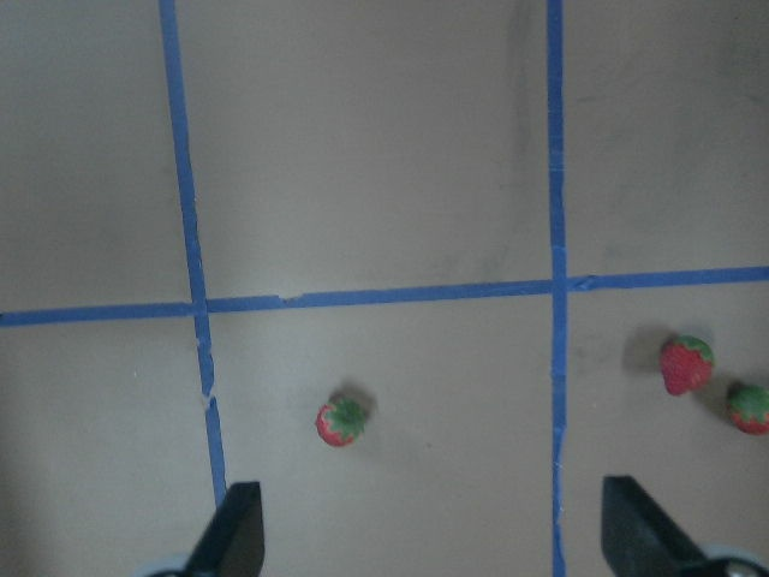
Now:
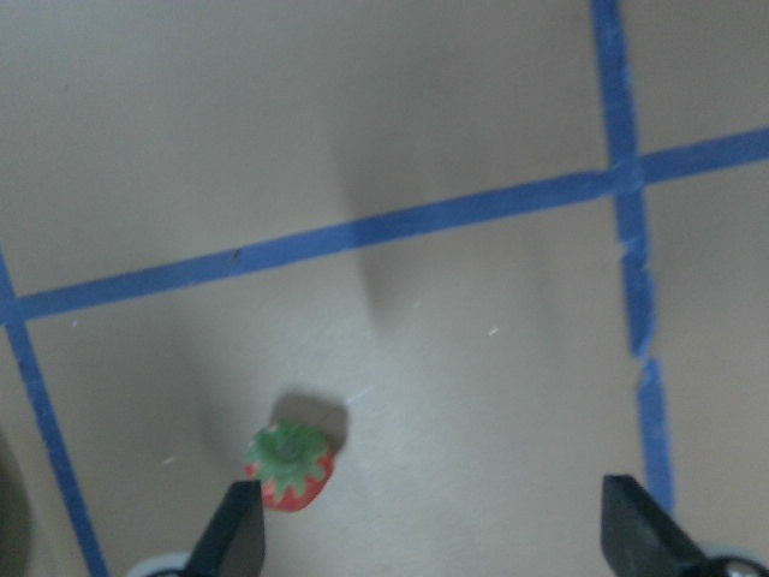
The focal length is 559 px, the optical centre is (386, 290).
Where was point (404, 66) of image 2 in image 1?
[101, 236]
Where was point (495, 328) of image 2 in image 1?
[140, 374]
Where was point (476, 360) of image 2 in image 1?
[129, 389]
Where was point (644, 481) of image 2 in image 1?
[214, 463]
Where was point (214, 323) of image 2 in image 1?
out of view
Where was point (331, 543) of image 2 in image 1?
[42, 484]
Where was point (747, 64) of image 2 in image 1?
[265, 264]
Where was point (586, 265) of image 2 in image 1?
[188, 347]
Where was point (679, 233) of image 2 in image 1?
[233, 338]
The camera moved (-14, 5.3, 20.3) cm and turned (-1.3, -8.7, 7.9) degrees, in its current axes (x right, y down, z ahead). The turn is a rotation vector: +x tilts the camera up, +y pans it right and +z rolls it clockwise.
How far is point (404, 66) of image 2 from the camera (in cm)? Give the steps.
Same point in image 1: (101, 236)
Lens distortion: small
Corrected for the turn = (101, 236) rotated by (1.3, 8.7, -7.9) degrees = (195, 259)
Disparity in x = 195 − 404 = -209 px
Pixels from centre = 195 − 386 = -191 px
Depth = (focal length × move right − pixels from centre × move ahead) ÷ disparity = (559 × (-14) − (-191) × 20.3) ÷ (-209) = (-7826 − (-3877.3)) ÷ (-209) = -3948.7 ÷ (-209) = 18.9 cm
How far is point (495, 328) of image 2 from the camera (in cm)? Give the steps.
Same point in image 1: (140, 374)
Lens distortion: small
Corrected for the turn = (140, 374) rotated by (1.3, 8.7, -7.9) degrees = (248, 383)
Disparity in x = 248 − 495 = -247 px
Pixels from centre = 248 − 386 = -138 px
Depth = (focal length × move right − pixels from centre × move ahead) ÷ disparity = (559 × (-14) − (-138) × 20.3) ÷ (-247) = (-7826 − (-2801.4)) ÷ (-247) = -5024.6 ÷ (-247) = 20.3 cm
